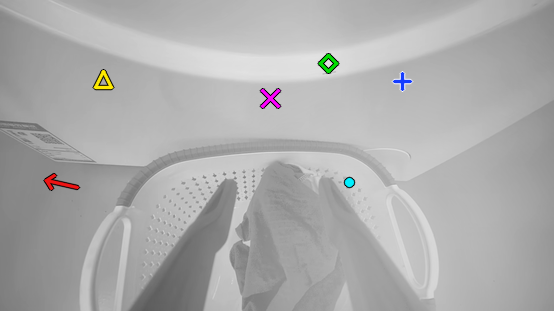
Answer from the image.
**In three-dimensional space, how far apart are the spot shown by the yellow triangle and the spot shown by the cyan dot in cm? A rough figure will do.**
26 cm

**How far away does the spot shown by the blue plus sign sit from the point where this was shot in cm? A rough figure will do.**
17 cm

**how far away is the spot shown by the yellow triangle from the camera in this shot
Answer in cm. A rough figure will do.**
17 cm

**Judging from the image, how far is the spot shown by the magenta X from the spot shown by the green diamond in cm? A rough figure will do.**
6 cm

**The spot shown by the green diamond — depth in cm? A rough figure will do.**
17 cm

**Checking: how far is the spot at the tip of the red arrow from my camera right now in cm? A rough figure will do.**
31 cm

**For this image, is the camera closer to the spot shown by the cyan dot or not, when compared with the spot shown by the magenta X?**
nope

